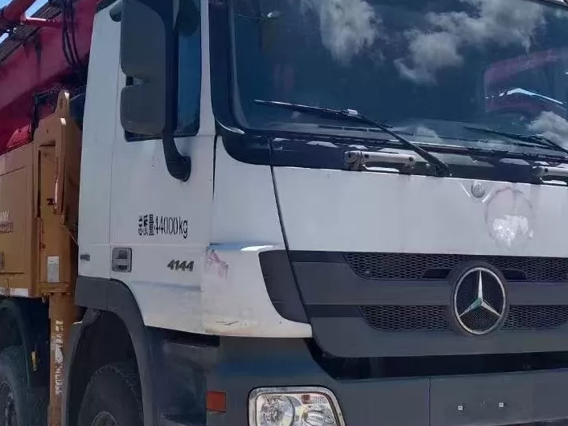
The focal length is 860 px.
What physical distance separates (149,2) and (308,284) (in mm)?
1343

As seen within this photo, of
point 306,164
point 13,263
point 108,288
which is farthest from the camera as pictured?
point 13,263

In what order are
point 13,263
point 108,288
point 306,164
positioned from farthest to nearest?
point 13,263
point 108,288
point 306,164

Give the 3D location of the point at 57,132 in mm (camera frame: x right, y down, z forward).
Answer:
(-1299, -464, 4882)

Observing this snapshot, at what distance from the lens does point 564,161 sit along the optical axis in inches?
153

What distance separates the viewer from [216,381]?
3138 millimetres

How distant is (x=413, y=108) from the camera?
365cm

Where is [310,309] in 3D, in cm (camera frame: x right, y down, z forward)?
(10, 36, 320)

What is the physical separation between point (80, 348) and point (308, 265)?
1708 mm

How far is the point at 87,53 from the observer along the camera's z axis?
5592 mm

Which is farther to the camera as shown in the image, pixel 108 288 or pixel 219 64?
pixel 108 288

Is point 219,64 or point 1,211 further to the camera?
point 1,211

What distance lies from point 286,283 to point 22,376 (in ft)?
9.47

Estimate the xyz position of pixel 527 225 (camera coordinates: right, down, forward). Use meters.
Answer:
(1.03, 0.05, 3.67)

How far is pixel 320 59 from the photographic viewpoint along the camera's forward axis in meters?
3.55

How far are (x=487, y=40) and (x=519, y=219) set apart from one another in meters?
0.89

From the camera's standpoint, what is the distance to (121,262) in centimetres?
407

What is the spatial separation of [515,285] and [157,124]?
5.34ft

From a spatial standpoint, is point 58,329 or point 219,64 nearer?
point 219,64

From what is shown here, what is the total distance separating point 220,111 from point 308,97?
0.37m

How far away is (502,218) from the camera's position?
3.61 metres

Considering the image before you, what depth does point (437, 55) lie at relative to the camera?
3.82m

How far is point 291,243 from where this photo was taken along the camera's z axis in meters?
3.21
